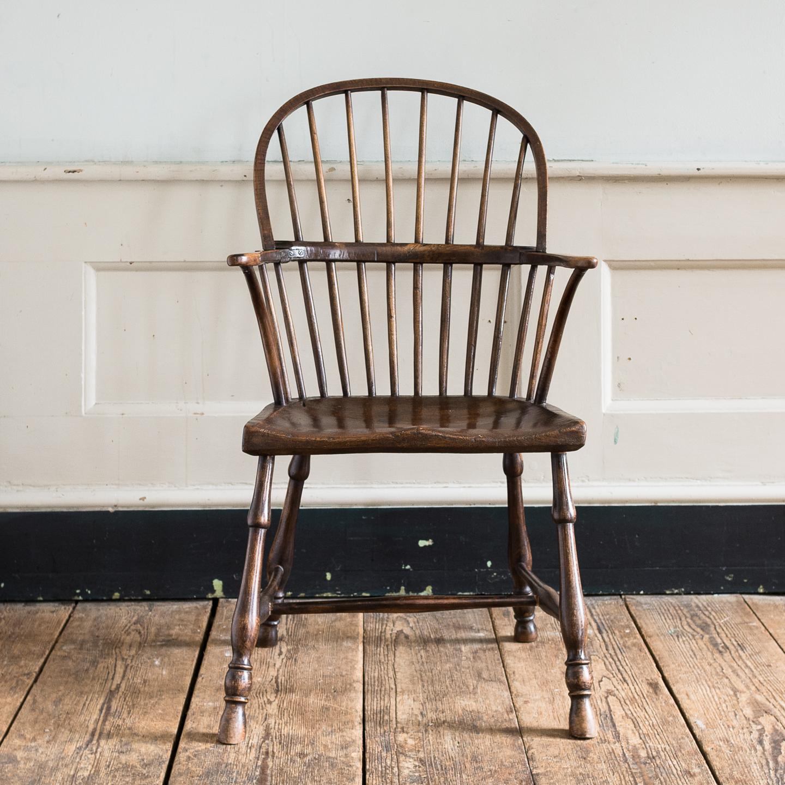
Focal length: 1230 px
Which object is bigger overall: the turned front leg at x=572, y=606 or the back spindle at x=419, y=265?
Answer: The back spindle
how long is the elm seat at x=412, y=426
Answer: 0.45 m
